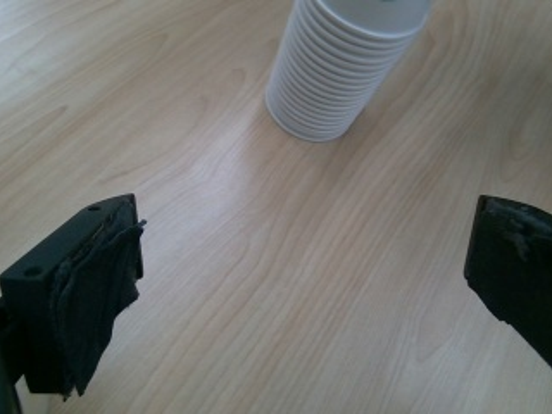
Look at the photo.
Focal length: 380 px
From where the picture was taken, the spot at [207, 306] is about 21.7cm away.
From where the picture was taken, the spot at [318, 290] is about 23.7cm away.
From where the picture was taken, the spot at [112, 368] is about 19.2cm away.
From where the picture was taken, the spot at [249, 131] is about 27.3cm away.
From where the picture was taken, the spot at [363, 178] is about 28.1cm away.
From where the picture was taken, the spot at [62, 268] is about 6.2cm away.
The straight-line distance between the spot at [112, 368] and the spot at [318, 290] is 12.4cm.
The depth of the spot at [333, 390] is 21.5cm.
